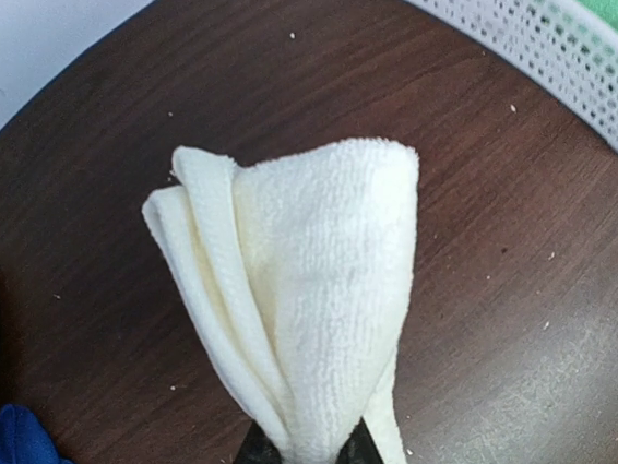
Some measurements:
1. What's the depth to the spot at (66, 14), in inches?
9.0 in
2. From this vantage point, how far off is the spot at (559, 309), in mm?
207 mm
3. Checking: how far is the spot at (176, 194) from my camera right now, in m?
0.084 m
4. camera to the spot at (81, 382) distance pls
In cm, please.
20.7 cm
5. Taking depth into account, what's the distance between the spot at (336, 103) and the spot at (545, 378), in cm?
23.8 cm
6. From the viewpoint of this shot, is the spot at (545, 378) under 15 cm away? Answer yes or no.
no
